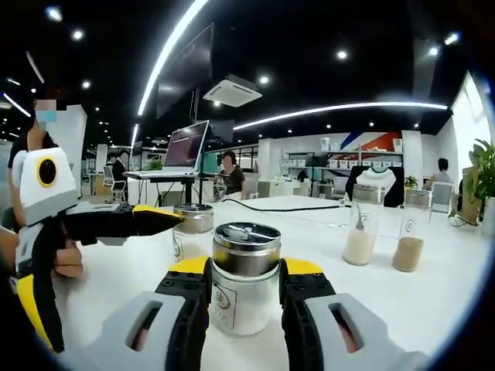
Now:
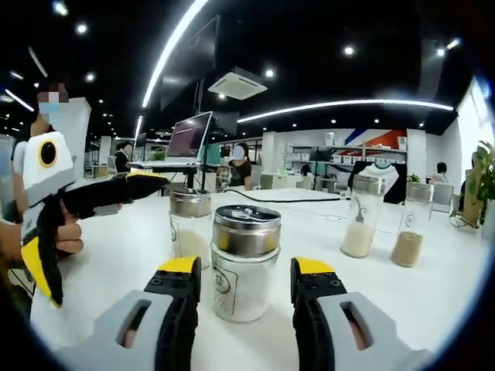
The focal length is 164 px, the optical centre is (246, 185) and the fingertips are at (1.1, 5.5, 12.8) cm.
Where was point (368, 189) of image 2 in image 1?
[368, 198]
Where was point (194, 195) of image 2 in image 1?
[197, 212]
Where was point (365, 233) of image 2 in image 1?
[366, 240]
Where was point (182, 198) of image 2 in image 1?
[185, 214]
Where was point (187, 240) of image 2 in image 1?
[191, 255]
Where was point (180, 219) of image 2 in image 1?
[183, 235]
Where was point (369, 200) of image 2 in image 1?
[369, 208]
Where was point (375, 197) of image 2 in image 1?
[375, 205]
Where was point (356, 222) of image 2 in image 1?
[356, 230]
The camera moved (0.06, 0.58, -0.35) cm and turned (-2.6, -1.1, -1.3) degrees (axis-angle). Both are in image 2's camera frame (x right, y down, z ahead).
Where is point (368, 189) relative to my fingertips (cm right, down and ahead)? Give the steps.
In image 1: (368, 198)
Lens distortion: too large to triangulate
Depth by eye ≈ 17.5 cm
Right of the camera ≈ 16.4 cm
Down from the camera ≈ 0.6 cm
Offset = (right, down, depth) - fingertips = (16.4, 0.6, 17.5) - (1.1, 5.5, 12.8) = (15.3, -4.9, 4.7) cm
Would the fingertips close on that exact spot? no
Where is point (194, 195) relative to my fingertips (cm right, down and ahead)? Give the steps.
In image 1: (197, 212)
Lens distortion: small
With the camera's turn undone = (197, 212) rotated by (2.6, 1.1, 1.3) degrees = (200, 203)
Shift in y = 203 - 195 = 8 px, too small to triangulate
Depth by eye ≈ 15.0 cm
Right of the camera ≈ -4.9 cm
Down from the camera ≈ 1.0 cm
Offset = (right, down, depth) - fingertips = (-4.9, 1.0, 15.0) - (1.1, 5.5, 12.8) = (-6.0, -4.5, 2.2) cm
Would the fingertips close on that exact spot? no
